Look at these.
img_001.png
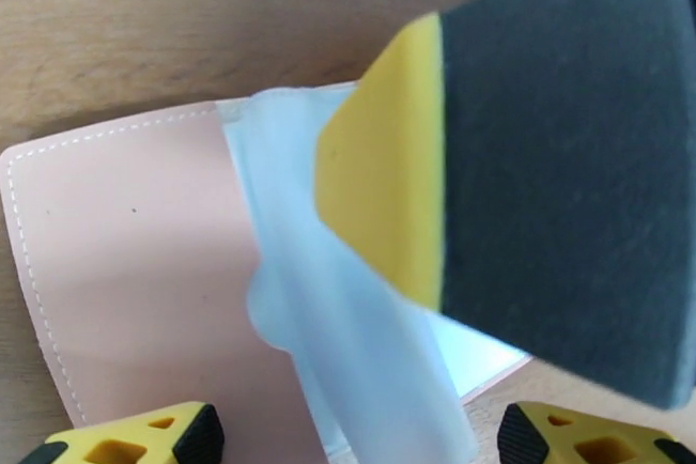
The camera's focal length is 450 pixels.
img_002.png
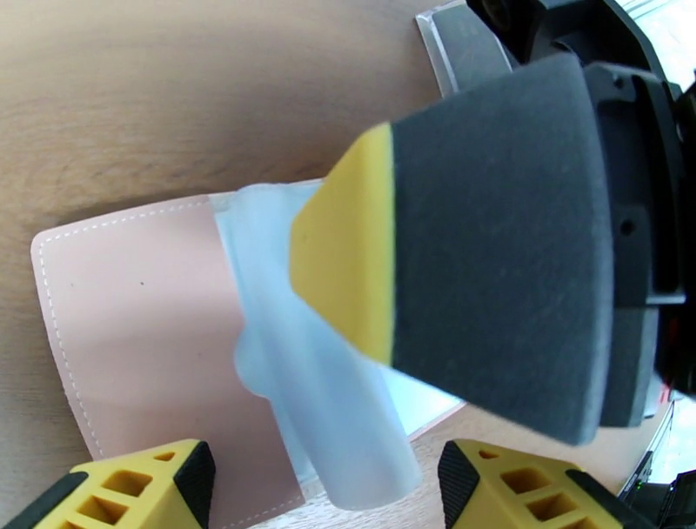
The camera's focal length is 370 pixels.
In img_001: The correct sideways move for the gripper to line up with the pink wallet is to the left.
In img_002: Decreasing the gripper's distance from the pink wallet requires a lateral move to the left.
